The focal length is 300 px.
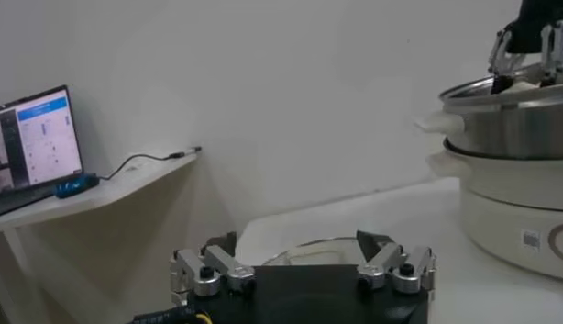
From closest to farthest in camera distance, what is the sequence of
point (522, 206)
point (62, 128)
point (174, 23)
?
point (522, 206) < point (174, 23) < point (62, 128)

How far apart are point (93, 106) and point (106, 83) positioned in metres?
0.074

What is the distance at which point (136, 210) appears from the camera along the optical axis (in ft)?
2.772

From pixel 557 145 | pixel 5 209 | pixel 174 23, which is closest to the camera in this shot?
pixel 557 145

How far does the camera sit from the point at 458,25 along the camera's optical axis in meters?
0.639

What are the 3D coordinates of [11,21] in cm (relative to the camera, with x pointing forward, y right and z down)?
(77.4, -69.4, -36.0)

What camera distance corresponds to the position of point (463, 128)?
37.4 centimetres

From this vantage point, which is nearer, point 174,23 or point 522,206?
point 522,206

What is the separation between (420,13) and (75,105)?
88.1 centimetres

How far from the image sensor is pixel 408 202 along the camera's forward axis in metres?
0.641

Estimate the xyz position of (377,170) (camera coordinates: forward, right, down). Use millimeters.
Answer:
(733, 233, 20)

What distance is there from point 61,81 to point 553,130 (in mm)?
1000

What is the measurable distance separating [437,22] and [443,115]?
0.357m

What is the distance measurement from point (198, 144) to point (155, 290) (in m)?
0.479

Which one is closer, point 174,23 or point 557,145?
point 557,145

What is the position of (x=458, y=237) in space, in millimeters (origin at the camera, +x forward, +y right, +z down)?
(470, 278, 118)

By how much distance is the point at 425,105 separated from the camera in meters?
0.685

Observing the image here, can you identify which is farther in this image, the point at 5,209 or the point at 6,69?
the point at 6,69

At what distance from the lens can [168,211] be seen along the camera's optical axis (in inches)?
32.75

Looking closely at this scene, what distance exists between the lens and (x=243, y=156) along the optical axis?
76.8cm

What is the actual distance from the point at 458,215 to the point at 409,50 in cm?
36.6

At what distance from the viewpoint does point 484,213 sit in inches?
15.09

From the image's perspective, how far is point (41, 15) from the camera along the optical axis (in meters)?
0.759
